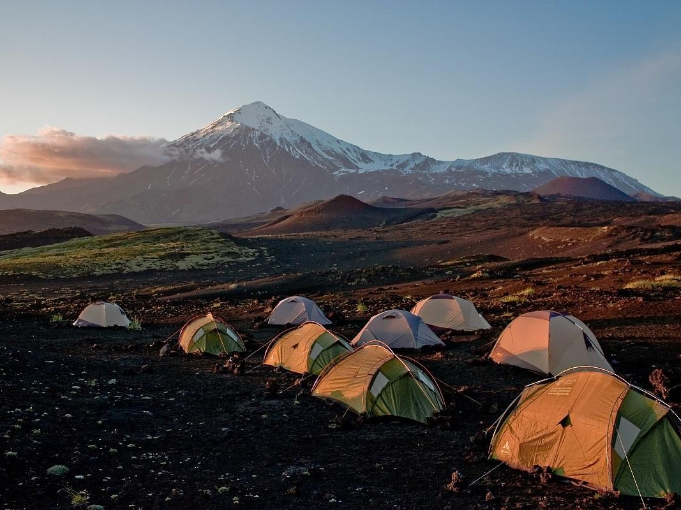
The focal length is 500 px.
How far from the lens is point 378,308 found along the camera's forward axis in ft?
73.5

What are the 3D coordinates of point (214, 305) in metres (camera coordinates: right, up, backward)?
(-6.96, -2.80, -27.64)

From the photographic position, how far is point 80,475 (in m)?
6.57

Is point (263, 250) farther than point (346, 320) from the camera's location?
Yes

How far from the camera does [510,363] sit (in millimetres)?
11893

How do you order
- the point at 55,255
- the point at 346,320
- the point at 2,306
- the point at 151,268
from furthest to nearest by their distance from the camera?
the point at 55,255 → the point at 151,268 → the point at 2,306 → the point at 346,320

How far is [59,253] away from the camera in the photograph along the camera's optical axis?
6199cm

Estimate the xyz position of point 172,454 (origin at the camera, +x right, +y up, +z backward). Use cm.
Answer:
(-258, -306, -770)

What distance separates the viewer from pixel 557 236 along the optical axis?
56359mm

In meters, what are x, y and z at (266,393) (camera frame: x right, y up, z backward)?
(-1.60, -3.01, -10.85)

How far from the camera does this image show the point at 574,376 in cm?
749

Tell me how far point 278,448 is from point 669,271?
71.5ft

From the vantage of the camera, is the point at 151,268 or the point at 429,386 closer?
the point at 429,386

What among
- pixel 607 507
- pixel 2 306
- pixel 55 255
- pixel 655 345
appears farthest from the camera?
pixel 55 255

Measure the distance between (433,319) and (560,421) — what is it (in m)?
10.0

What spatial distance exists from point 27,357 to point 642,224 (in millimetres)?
74553

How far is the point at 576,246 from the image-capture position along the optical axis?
50989mm

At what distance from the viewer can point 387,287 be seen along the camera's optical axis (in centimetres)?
3135

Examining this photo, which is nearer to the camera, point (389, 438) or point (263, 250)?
point (389, 438)

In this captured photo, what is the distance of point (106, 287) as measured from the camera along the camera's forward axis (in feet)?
130

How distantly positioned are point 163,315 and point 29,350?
34.7 ft

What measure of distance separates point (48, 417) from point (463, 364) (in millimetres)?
9114

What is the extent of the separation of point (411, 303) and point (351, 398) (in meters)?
13.8
